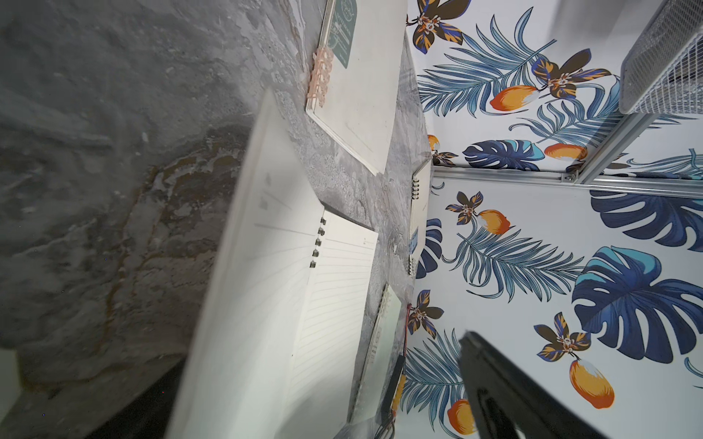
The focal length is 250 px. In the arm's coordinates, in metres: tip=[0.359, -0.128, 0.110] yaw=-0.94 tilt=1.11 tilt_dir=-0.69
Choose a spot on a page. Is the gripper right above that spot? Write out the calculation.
Page: pixel (328, 351)
Spot straight below the gripper: (192, 283)
Gap right in the picture ≈ 0.132 m
Gap up in the picture ≈ -0.150 m
Picture right, in the arm's axes = (cos(yaw), sin(yaw)) = (cos(-0.94), sin(-0.94)) = (0.590, -0.808)
Picture up, in the arm's axes = (-sin(yaw), cos(yaw)) = (0.808, 0.590)
Move = gap right × picture right + gap up × picture up = 0.132 × (0.590, -0.808) + (-0.150) × (0.808, 0.590) = (-0.043, -0.195) m
New position = tip + move = (0.359, -0.128) + (-0.043, -0.195) = (0.316, -0.323) m
Length of the move = √((-0.043)² + (-0.195)²) = 0.200 m
Lined up (within 0.02 m)? 0.200 ≥ 0.02, so no
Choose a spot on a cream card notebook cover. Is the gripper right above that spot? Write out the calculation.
Cream card notebook cover: pixel (352, 93)
Spot straight below the gripper: (192, 283)
Gap right in the picture ≈ 0.186 m
Gap up in the picture ≈ 0.118 m
Picture right, in the arm's axes = (cos(yaw), sin(yaw)) = (cos(-0.94), sin(-0.94)) = (0.590, -0.808)
Picture up, in the arm's axes = (-sin(yaw), cos(yaw)) = (0.808, 0.590)
Move = gap right × picture right + gap up × picture up = 0.186 × (0.590, -0.808) + 0.118 × (0.808, 0.590) = (0.205, -0.081) m
New position = tip + move = (0.359, -0.128) + (0.205, -0.081) = (0.564, -0.209) m
Length of the move = √(0.205² + (-0.081)²) = 0.220 m
Lined up (within 0.02 m)? 0.220 ≥ 0.02, so no
